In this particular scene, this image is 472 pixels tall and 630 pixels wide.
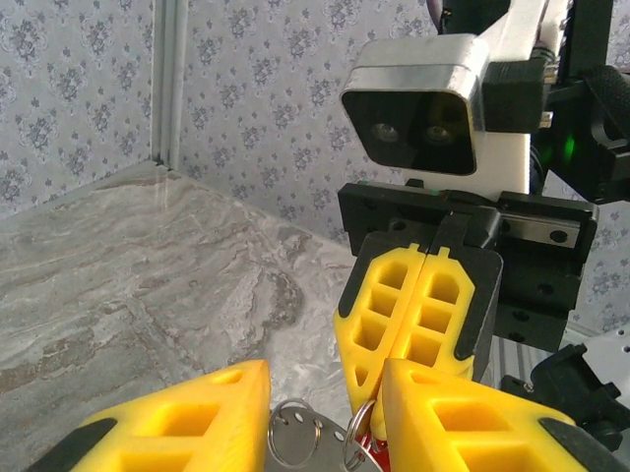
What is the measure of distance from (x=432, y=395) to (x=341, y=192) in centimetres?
11.7

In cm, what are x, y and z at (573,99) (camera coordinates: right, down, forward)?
(13.0, -7.0, 19.6)

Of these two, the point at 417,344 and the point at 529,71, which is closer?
the point at 529,71

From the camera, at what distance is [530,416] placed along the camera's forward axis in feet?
0.209

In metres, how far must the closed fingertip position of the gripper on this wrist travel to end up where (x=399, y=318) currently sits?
0.049

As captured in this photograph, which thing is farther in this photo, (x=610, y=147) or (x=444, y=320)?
(x=610, y=147)

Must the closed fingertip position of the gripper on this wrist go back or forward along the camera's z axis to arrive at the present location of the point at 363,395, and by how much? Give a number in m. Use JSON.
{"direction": "forward", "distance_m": 0.033}

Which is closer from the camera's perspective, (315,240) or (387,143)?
(387,143)

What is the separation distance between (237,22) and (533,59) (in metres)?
0.683

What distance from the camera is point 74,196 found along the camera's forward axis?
0.632 meters

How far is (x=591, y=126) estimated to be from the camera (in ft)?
0.643

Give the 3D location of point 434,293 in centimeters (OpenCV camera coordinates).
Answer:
(4.2, 2.1, 14.1)

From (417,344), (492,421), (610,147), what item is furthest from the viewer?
(610,147)

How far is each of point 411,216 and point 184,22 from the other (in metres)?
0.722

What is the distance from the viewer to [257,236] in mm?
672

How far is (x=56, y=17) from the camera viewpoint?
52.9 centimetres

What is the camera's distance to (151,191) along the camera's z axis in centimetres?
69.9

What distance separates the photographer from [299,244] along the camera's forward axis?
0.685m

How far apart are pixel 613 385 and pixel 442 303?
1.132ft

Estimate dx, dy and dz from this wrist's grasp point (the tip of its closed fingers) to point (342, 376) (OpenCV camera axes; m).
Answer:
(0.026, 0.139, 0.388)

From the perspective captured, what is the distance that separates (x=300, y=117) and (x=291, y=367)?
0.451m

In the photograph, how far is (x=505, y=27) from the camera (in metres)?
0.115

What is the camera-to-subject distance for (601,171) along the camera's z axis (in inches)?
7.69

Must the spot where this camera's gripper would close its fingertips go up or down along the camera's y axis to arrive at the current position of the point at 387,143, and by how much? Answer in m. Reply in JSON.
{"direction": "up", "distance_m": 0.069}

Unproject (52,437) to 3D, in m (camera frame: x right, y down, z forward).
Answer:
(-0.242, 0.182, 0.346)

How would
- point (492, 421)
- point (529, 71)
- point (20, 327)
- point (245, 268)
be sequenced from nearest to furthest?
1. point (492, 421)
2. point (529, 71)
3. point (20, 327)
4. point (245, 268)
